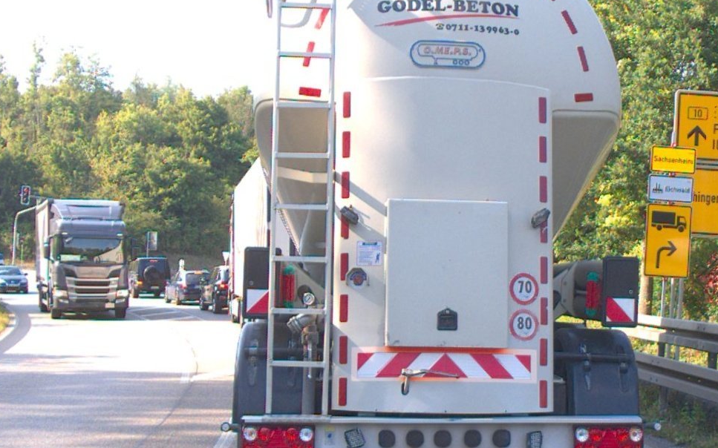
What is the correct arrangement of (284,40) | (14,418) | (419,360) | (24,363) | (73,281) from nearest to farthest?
(419,360)
(284,40)
(14,418)
(24,363)
(73,281)

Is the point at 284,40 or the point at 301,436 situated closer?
the point at 301,436

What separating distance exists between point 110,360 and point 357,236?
16.7m

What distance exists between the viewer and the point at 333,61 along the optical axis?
7462mm

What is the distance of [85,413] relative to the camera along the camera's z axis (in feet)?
46.0

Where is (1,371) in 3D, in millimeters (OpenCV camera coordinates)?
(-5870, 2322, 20154)

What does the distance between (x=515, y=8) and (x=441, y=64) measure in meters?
0.59

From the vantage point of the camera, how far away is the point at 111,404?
48.9 ft

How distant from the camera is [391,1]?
7.48 metres

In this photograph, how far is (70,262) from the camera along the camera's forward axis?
4033 centimetres

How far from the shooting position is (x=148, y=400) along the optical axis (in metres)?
15.3

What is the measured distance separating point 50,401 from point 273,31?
8.76m

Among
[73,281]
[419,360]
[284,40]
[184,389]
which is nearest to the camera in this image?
[419,360]

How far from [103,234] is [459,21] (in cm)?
3451

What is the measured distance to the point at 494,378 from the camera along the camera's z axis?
7.08 metres

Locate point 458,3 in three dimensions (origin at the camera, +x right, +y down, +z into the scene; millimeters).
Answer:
(620, -1305, 7479)

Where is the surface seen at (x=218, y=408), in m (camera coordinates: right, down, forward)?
(-1.67, 2.11, 14.45)

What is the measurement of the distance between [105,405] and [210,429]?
2933 millimetres

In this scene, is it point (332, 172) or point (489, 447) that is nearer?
point (489, 447)

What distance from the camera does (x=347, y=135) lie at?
745 centimetres

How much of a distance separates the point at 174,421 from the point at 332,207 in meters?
5.82

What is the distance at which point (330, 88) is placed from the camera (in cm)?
750

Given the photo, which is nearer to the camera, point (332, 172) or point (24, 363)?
point (332, 172)
